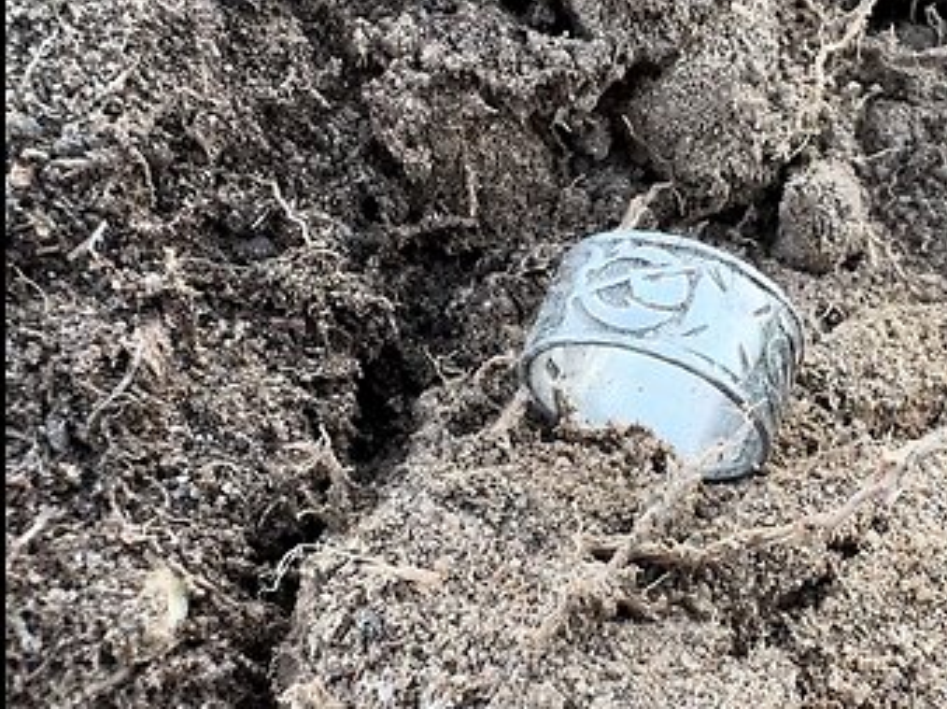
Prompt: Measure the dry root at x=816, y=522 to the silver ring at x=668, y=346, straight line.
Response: approx. 1.8 cm

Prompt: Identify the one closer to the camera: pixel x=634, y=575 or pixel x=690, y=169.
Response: pixel x=634, y=575

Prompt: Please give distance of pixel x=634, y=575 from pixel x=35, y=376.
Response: approx. 4.8 cm

